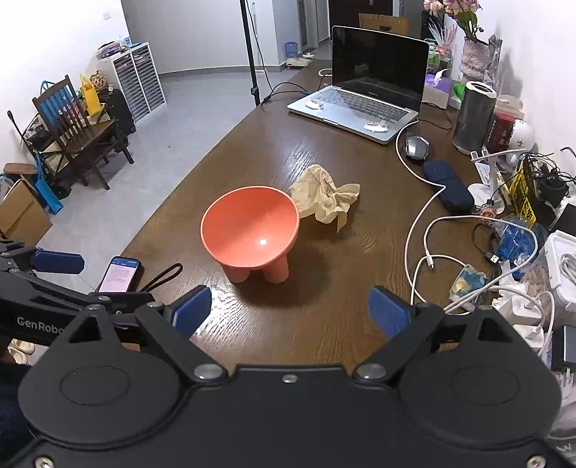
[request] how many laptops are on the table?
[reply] just one
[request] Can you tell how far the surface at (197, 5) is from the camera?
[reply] 245.2 centimetres.
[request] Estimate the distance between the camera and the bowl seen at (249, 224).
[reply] 40.4 centimetres.
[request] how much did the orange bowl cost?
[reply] i can't tell its price from the photo.
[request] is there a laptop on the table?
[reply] yes, there is
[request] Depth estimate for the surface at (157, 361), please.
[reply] 5.7 centimetres.
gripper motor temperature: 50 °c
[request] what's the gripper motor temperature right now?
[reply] it's reading 50 °c.
